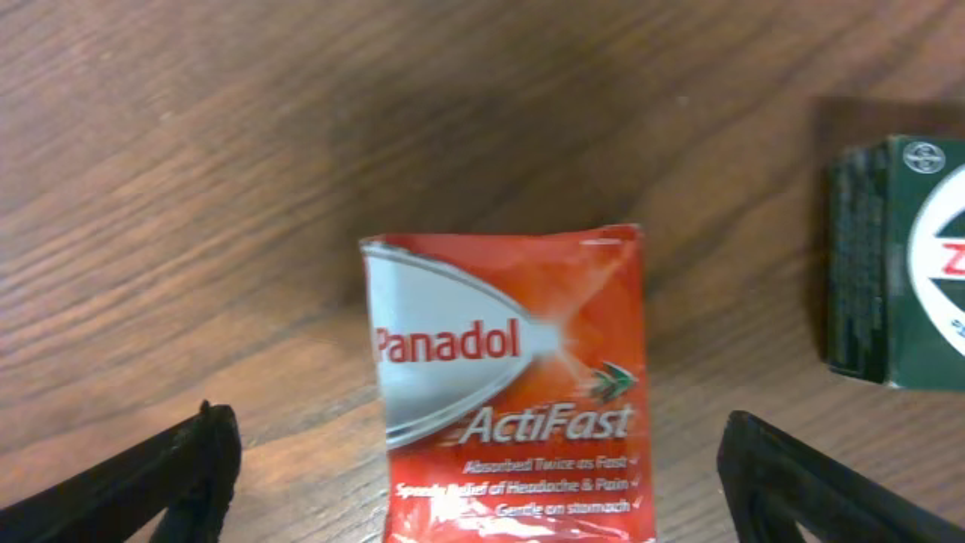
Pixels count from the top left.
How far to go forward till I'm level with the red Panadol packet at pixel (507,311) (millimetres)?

29 millimetres

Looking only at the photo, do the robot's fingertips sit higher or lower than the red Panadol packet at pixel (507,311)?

lower

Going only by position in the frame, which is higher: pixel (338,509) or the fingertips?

the fingertips

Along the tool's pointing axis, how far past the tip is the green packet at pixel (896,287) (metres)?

0.034 metres

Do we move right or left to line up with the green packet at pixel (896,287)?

right

